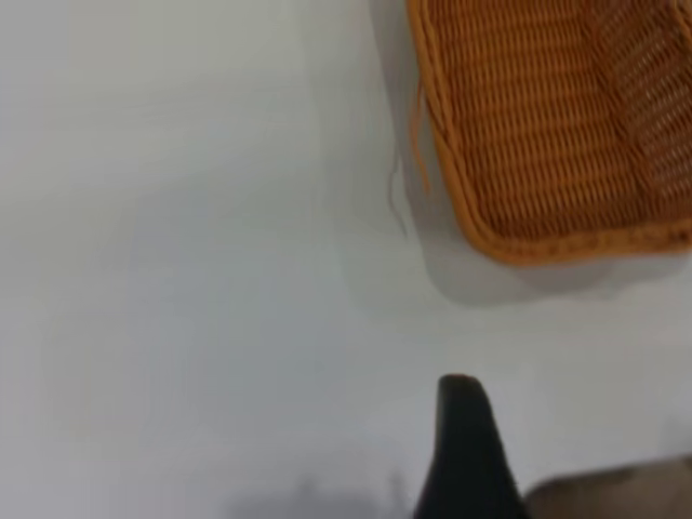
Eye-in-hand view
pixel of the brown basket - 553,120
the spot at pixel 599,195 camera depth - 51.7 cm
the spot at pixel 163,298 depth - 49.1 cm
